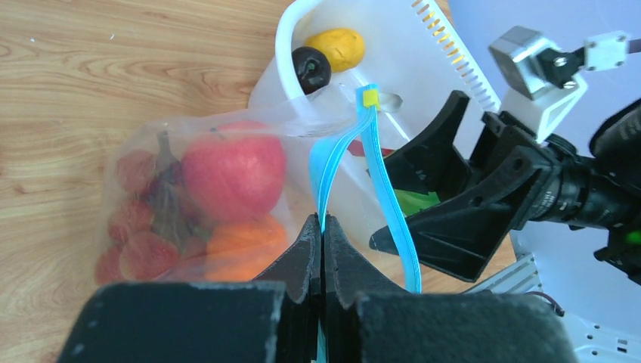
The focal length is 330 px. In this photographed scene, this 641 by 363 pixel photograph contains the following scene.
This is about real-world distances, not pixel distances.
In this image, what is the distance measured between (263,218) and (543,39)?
0.732 ft

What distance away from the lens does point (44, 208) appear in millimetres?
278

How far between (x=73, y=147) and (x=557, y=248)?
2.795 feet

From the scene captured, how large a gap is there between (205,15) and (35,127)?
222 mm

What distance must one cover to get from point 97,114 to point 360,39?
33.5 cm

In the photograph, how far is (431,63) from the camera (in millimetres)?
466

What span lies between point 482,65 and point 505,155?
644 mm

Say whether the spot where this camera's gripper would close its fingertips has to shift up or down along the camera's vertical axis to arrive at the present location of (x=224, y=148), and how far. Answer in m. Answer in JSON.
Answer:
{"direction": "up", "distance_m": 0.041}

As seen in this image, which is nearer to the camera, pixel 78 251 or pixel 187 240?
pixel 187 240

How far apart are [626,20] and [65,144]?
84.3 cm

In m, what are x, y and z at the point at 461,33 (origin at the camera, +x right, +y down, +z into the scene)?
(0.330, -0.370, 0.793)

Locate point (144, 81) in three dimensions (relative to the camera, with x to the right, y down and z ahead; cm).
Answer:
(-19.3, -11.0, 34.4)

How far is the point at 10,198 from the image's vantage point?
0.27 meters

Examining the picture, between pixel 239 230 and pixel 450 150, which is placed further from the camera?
pixel 450 150

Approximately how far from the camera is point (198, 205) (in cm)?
23.2

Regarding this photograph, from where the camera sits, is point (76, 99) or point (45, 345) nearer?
point (45, 345)

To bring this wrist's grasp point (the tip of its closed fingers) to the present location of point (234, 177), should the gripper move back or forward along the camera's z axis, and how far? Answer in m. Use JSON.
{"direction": "forward", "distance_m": 0.067}

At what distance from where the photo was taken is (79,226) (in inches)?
11.39

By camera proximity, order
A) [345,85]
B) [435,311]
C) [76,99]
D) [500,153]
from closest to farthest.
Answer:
[435,311]
[500,153]
[76,99]
[345,85]

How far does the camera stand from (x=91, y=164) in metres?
0.30

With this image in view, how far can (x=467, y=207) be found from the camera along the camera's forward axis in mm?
212

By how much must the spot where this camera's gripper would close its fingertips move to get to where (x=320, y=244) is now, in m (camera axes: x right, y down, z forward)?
(-0.001, 0.003, -0.039)

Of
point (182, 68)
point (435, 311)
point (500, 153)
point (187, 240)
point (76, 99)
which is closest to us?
point (435, 311)

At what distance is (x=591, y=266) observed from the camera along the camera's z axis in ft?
2.15

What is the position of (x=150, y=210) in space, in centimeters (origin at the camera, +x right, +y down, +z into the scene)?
(-14.1, 2.1, 25.9)

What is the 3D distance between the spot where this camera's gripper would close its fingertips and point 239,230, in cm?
11.1

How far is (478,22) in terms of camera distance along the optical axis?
0.76 meters
